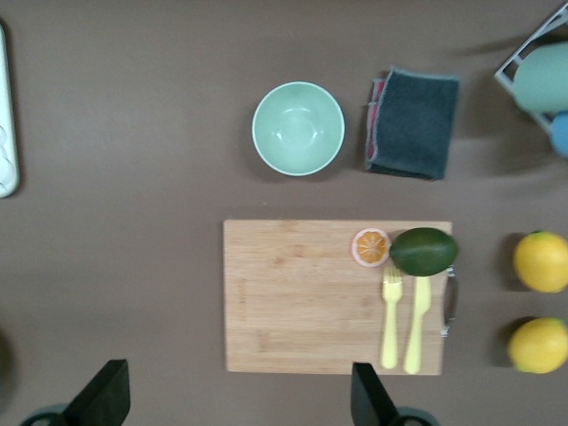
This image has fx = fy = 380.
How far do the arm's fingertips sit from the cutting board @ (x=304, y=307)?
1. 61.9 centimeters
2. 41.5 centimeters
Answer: 2. 41.5 centimeters
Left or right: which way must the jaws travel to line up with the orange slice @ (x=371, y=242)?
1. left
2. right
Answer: 2. right
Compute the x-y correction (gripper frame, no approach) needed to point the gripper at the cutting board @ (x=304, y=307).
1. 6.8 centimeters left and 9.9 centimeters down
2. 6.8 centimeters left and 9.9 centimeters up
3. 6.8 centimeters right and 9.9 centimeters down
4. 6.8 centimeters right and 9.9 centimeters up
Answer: 3. 6.8 centimeters right and 9.9 centimeters down
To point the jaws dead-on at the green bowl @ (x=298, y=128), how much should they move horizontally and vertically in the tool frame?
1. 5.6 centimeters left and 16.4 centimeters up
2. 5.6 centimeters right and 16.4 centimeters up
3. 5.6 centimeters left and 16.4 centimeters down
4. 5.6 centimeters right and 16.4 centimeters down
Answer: 2. 5.6 centimeters right and 16.4 centimeters up
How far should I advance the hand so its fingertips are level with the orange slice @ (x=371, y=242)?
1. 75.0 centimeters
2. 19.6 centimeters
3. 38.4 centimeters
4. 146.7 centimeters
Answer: 3. 38.4 centimeters
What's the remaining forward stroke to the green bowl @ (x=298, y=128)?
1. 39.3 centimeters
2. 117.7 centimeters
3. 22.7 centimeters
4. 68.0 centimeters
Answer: 1. 39.3 centimeters
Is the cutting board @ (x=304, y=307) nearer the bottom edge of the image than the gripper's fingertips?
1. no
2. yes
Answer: 1. no
